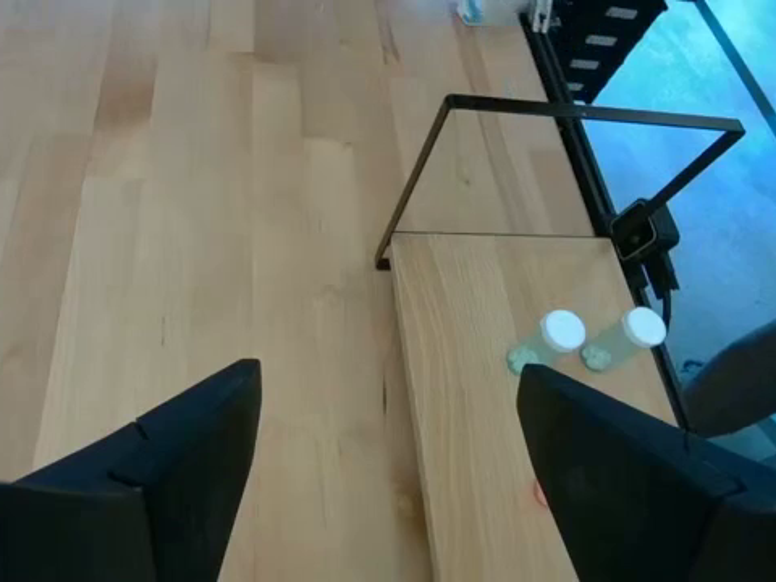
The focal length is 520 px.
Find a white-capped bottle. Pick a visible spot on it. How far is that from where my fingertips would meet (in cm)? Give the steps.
Where the fingertips would meet: pixel (392, 387), depth: about 11.0 cm
White-capped bottle: pixel (636, 333), depth: about 33.3 cm
Ahead = object depth - fingertip depth = 33.3 - 11.0 = 22.3 cm
Right of the fingertips: about 17.7 cm
Down from the fingertips: about 0.5 cm
Distance = sqrt(ahead^2 + right^2 + down^2) = sqrt(22.3^2 + 17.7^2 + 0.5^2) = 28.5 cm
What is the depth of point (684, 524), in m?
0.061
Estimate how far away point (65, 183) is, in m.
0.433
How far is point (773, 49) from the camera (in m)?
2.336
